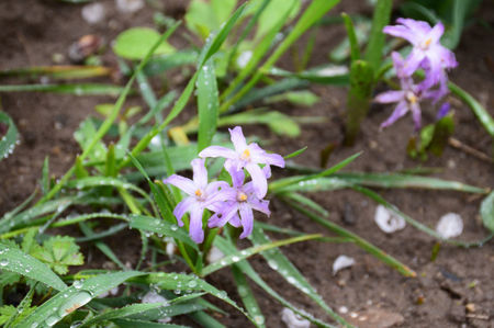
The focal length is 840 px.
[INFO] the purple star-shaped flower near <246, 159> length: 29mm.
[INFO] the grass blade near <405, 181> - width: 7mm.
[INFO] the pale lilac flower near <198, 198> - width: 32mm.
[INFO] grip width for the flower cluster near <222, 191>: 44mm.
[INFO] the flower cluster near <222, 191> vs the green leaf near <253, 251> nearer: The flower cluster.
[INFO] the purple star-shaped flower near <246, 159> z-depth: 320mm.
